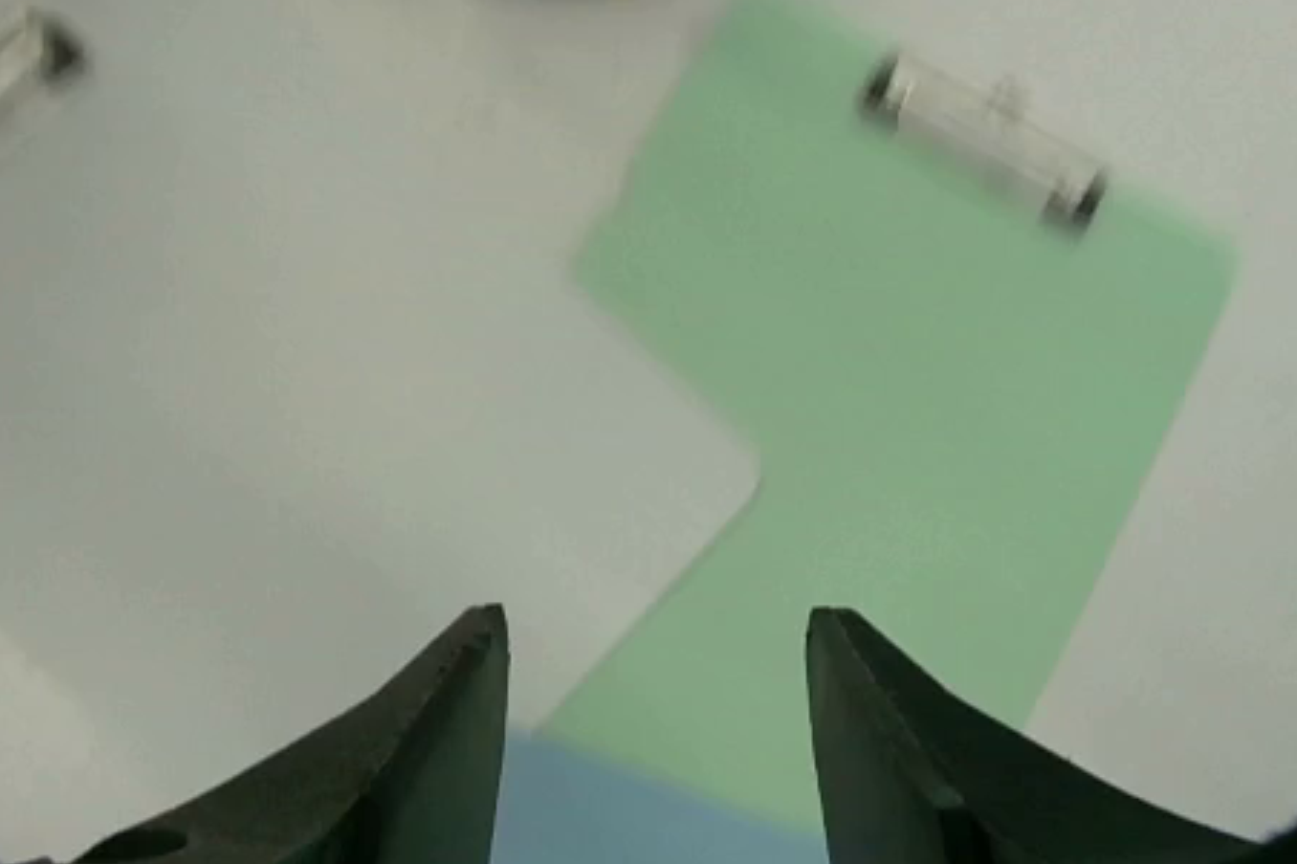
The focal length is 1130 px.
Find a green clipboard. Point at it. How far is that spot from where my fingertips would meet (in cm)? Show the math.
Where the fingertips would meet: at (655, 639), depth: about 14.9 cm
Green clipboard: at (954, 368), depth: about 36.9 cm
Forward = object depth - fingertip depth = 36.9 - 14.9 = 22.0 cm
Right of the fingertips: about 9.4 cm
Down from the fingertips: about -5.3 cm
Distance = sqrt(forward^2 + right^2 + down^2) = sqrt(22.0^2 + 9.4^2 + (-5.3)^2) = 24.5 cm
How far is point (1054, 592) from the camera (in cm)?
36.6
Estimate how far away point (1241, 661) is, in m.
0.368
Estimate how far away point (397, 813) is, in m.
0.086
